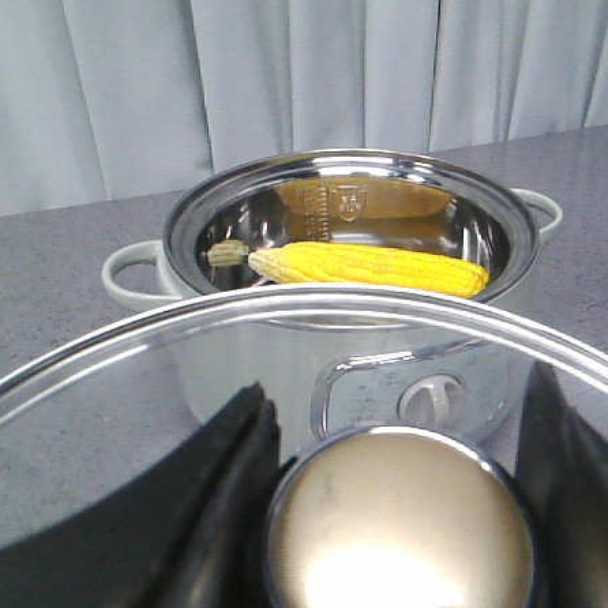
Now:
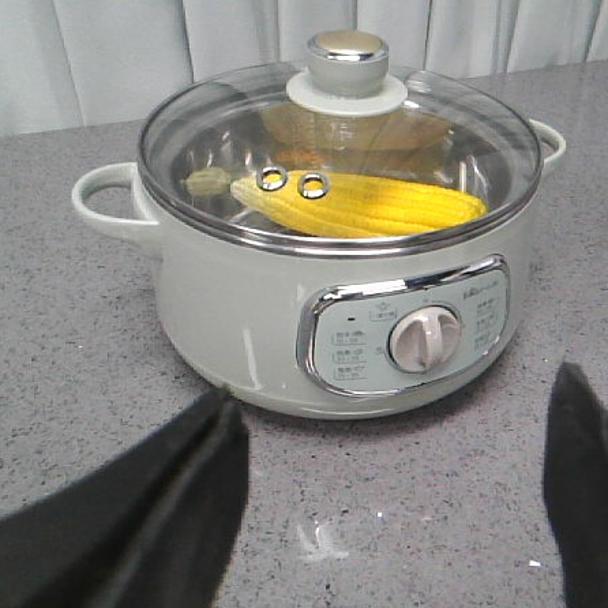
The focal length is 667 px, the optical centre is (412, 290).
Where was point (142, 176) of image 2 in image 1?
[167, 256]
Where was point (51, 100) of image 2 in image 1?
[77, 178]
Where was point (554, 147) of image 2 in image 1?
[551, 216]
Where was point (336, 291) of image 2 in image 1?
[348, 361]
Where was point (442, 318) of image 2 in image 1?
[448, 385]
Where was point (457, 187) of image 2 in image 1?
[461, 254]
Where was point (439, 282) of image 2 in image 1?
[444, 352]
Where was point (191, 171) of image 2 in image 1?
[212, 244]
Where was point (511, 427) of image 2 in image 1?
hidden
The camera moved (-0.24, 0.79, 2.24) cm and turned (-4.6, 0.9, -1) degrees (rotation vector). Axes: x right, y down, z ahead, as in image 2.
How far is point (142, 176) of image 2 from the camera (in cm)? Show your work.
Same point in image 1: (167, 256)
Lens distortion: small
Corrected for the turn = (167, 256) rotated by (4.6, -0.9, 1) degrees = (154, 197)
Parallax in y = 197 - 176 = 21 px
Pixels from centre = 197 - 290 = -93 px
Depth = (focal length · move down - pixels from centre · move ahead) / parallax = (667 · 0.79 - (-93) · 2.24) / 21 = (526.93 - (-208.32)) / 21 = 735.25 / 21 = 35.0 cm
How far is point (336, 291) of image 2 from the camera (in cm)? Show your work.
Same point in image 1: (348, 361)
Lens distortion: small
Corrected for the turn = (348, 361) rotated by (4.6, -0.9, 1) degrees = (337, 306)
Parallax in y = 306 - 291 = 15 px
Pixels from centre = 306 - 290 = 16 px
Depth = (focal length · move down - pixels from centre · move ahead) / parallax = (667 · 0.79 - 16 · 2.24) / 15 = (526.93 - 35.84) / 15 = 491.09 / 15 = 32.7 cm
